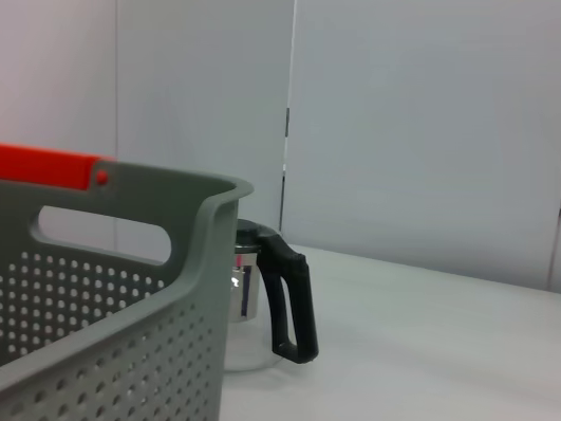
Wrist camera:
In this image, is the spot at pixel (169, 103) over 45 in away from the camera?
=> No.
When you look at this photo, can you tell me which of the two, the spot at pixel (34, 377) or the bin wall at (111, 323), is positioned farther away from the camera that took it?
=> The bin wall at (111, 323).
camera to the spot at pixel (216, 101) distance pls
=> About 30.4 in.
